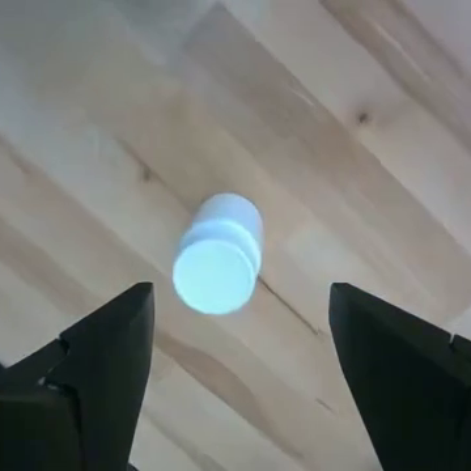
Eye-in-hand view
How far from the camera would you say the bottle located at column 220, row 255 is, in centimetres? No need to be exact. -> about 17 centimetres
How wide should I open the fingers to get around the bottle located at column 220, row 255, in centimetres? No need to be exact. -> about 4 centimetres
